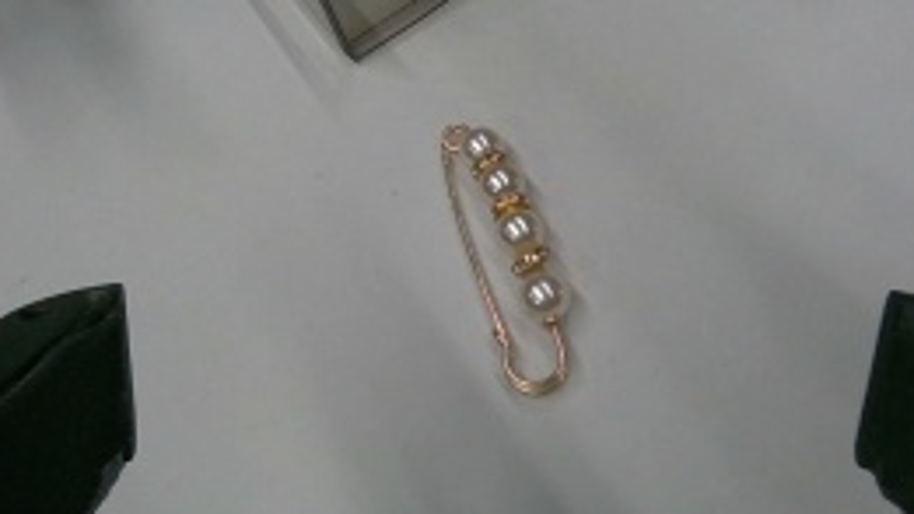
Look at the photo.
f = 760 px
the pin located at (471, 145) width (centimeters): 2
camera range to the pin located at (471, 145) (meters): 0.19
